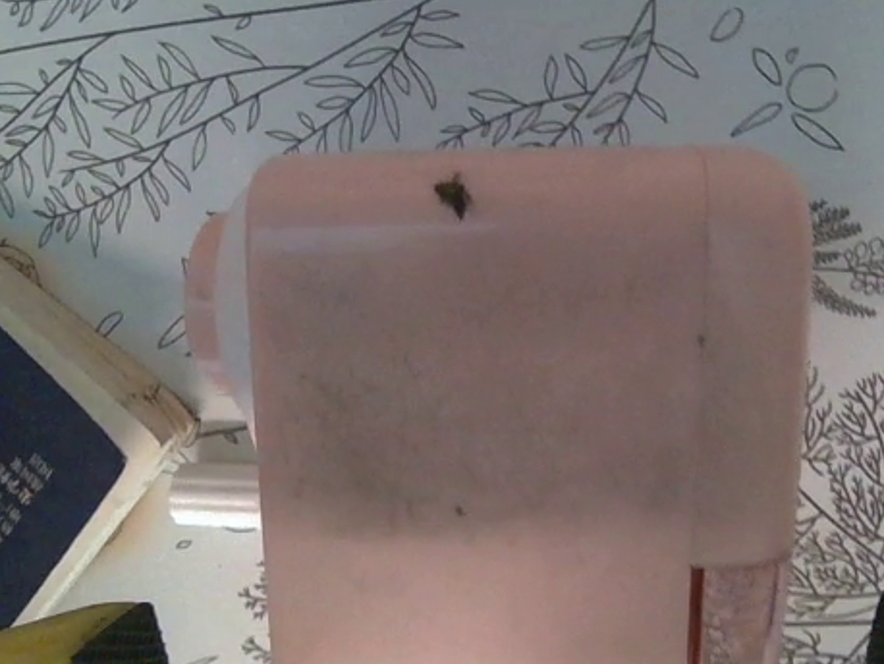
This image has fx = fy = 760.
With columns numbered from the left edge, is the column shift that would bring the dark blue book to the centre negative or positive? positive
Which side of the dark blue book is its near side to the gripper, right or left, as the camera sees it? right
